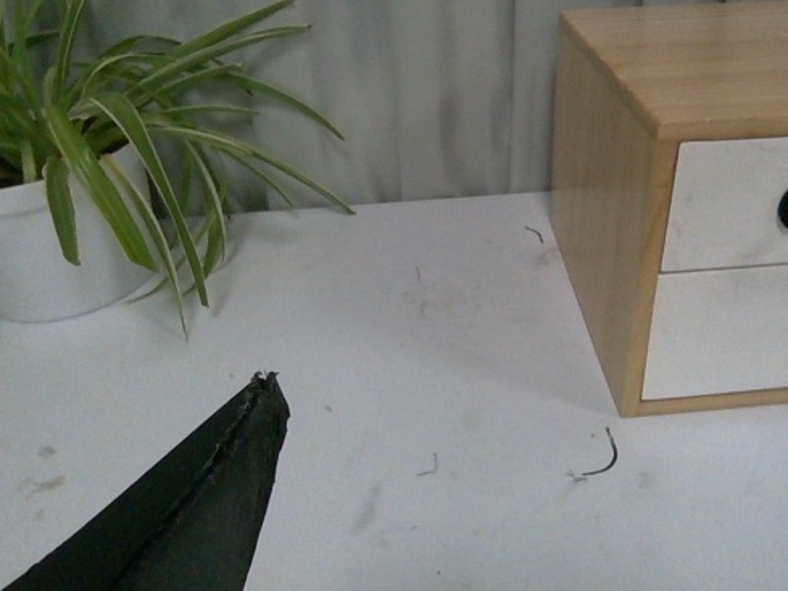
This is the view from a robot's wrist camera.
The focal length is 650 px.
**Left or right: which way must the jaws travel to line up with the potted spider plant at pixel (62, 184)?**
Left.

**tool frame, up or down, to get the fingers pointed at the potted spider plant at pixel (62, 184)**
Down.

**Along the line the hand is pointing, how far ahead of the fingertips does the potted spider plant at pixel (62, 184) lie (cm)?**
Approximately 30.0 centimetres.

